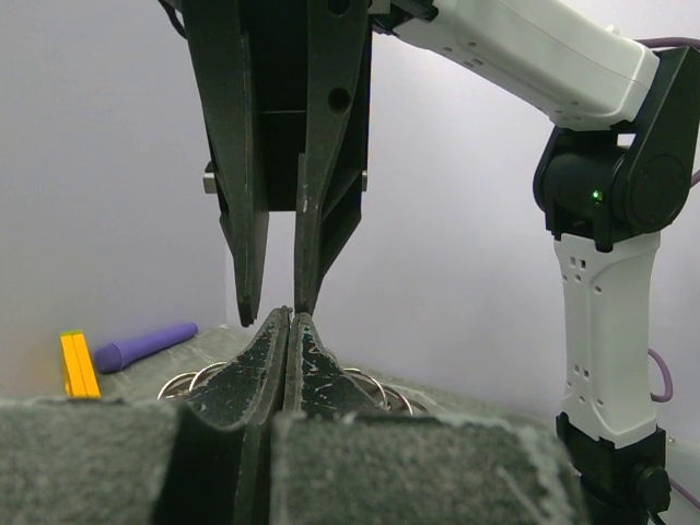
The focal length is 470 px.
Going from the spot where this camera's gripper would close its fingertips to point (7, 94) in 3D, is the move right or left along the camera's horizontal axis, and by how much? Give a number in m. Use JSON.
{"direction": "left", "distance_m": 0.443}

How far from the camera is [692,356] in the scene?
68.3 cm

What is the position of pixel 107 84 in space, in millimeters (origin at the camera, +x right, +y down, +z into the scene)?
(-388, -284, 724)

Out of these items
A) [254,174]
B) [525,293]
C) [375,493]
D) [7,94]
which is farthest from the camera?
[525,293]

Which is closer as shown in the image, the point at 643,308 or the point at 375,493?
the point at 375,493

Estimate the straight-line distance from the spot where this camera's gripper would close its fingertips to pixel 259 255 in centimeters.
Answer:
3.7

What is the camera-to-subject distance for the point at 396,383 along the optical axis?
84.6cm

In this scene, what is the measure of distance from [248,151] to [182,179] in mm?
790

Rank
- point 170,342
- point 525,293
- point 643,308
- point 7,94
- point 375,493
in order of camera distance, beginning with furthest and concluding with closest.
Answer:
point 170,342
point 525,293
point 7,94
point 643,308
point 375,493

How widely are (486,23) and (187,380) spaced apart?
695mm

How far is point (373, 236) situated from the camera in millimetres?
859

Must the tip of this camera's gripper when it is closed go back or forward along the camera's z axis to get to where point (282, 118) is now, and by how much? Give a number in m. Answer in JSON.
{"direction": "forward", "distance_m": 0.048}

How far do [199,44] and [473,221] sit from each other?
66.2cm

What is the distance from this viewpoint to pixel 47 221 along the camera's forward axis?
2.189 ft

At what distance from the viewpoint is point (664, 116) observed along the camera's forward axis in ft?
1.104

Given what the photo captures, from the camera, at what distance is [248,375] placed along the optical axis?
91 millimetres

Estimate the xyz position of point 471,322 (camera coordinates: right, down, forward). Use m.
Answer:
(0.203, 0.100, 0.810)

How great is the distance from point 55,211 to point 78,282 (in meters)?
0.120

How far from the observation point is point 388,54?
2.574 ft

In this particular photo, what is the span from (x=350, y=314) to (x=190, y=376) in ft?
1.031

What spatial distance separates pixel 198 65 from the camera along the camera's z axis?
16.6cm

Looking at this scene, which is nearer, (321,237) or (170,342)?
(321,237)

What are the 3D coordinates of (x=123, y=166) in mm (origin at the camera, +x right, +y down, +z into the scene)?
(-385, -162, 771)

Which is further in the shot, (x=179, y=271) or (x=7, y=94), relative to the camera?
(x=179, y=271)

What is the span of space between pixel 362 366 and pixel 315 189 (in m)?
0.784

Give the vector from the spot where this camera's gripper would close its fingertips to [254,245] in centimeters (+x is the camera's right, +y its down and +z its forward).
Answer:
(-1.6, -2.4, 1.8)

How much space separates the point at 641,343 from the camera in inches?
16.39
